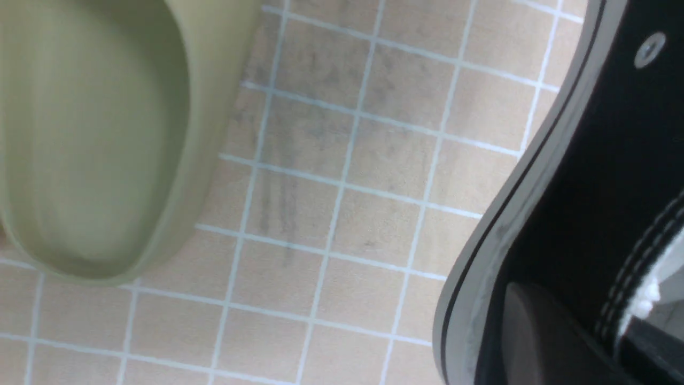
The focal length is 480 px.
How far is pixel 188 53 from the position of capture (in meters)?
0.195

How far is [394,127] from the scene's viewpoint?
26.6cm

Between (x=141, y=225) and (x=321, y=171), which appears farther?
(x=321, y=171)

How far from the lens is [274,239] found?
0.873 feet

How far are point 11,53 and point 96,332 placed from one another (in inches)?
5.71

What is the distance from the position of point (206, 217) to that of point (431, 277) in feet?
0.426

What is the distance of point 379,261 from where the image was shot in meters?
0.273

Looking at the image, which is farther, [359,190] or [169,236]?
[359,190]

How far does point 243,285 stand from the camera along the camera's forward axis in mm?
267

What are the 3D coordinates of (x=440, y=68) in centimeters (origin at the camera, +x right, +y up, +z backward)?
(4.8, 7.3, -26.5)

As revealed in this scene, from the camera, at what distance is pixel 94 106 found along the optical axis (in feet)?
0.756

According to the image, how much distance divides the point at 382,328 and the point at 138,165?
6.18 inches

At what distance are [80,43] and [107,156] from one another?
5.3 cm

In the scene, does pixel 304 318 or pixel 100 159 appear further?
pixel 304 318

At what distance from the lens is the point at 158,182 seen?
9.23 inches

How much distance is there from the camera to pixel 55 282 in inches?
10.10

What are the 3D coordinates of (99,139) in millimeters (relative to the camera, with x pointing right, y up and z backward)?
(-121, 29, -233)

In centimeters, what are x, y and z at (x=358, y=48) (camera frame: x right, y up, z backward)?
(0.3, 8.2, -25.9)

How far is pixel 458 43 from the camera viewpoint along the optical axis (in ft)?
0.867

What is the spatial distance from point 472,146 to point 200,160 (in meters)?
0.146

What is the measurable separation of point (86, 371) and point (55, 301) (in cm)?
4.2
